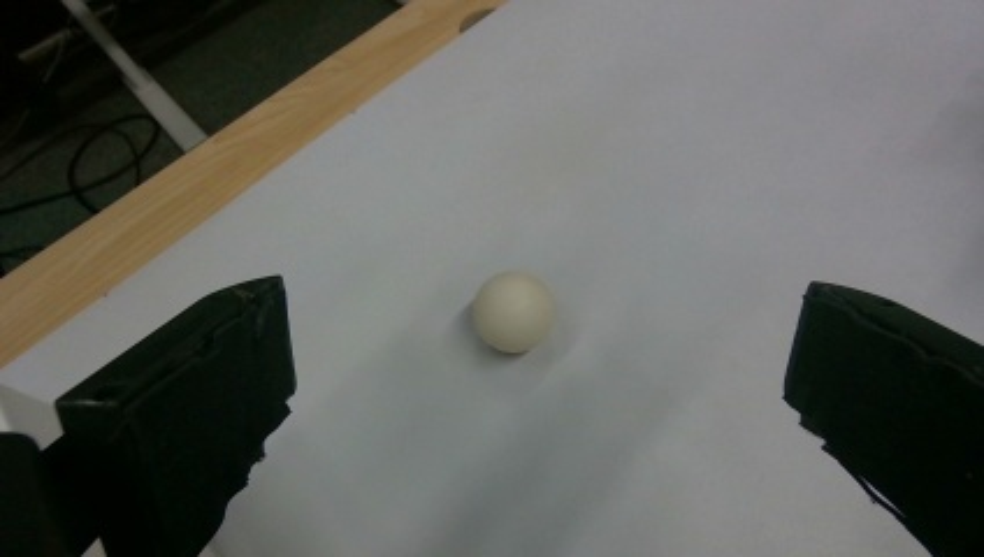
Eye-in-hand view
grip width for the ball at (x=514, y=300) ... 3.9 centimetres.
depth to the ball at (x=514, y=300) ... 23.4 centimetres.
